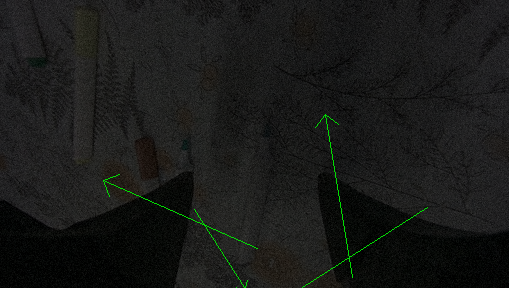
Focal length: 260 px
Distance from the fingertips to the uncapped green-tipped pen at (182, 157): 59mm.
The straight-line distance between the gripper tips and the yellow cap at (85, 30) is 147mm.
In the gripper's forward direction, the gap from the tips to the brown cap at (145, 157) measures 33mm.
